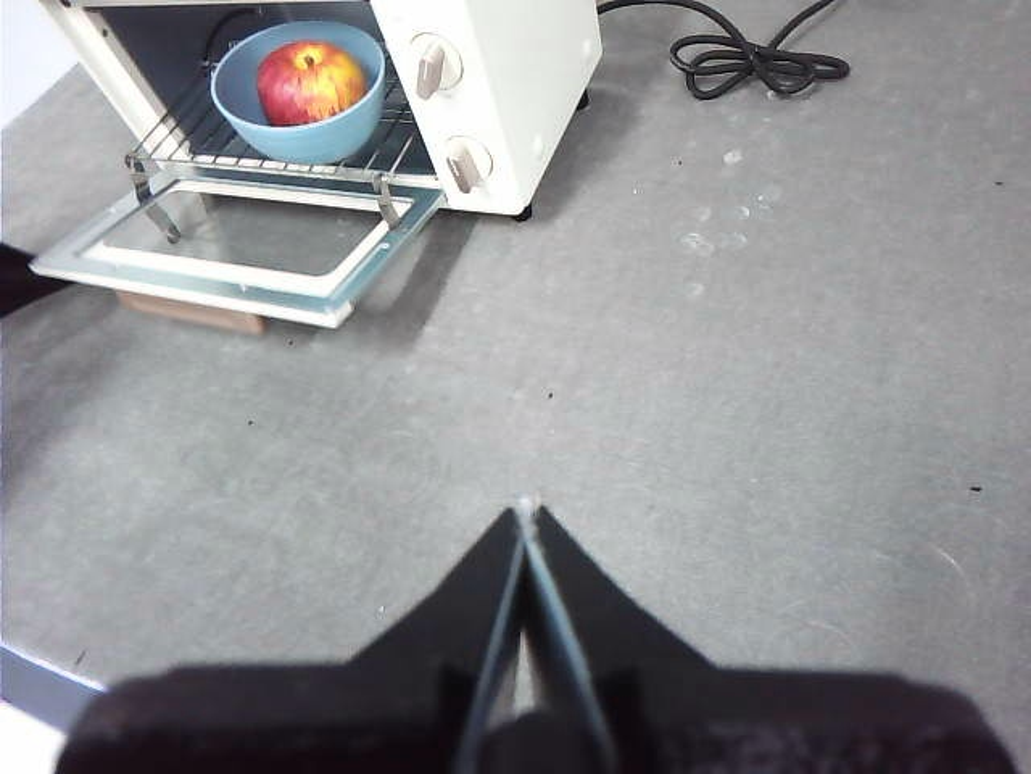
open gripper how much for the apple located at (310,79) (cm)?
7.1
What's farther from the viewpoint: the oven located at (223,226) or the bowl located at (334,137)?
oven
